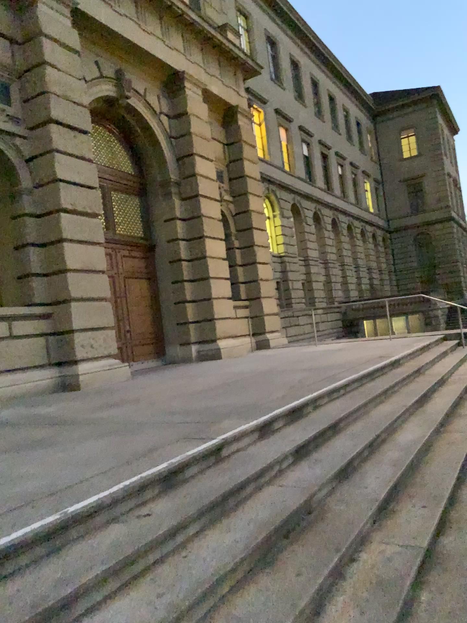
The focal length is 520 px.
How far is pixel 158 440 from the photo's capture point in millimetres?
3639

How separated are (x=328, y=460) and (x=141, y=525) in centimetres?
168

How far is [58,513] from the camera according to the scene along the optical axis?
2307mm

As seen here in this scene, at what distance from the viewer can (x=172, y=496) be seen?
275cm

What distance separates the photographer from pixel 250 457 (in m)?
3.42

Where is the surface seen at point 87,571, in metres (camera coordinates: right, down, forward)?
(-0.57, 1.05, 2.03)

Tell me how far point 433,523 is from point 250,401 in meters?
1.87

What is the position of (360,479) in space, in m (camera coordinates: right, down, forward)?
(0.88, 1.21, 3.58)

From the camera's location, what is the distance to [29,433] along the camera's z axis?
4.34 m

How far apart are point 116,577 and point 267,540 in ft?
2.86

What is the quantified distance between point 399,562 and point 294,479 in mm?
809

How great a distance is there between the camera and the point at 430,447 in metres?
4.64

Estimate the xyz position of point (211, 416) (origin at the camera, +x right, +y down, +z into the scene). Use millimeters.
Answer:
(-172, 920, 4281)

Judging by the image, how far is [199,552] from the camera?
2359mm

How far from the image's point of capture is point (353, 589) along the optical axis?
96.3 inches

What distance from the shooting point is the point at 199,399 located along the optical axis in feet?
16.3
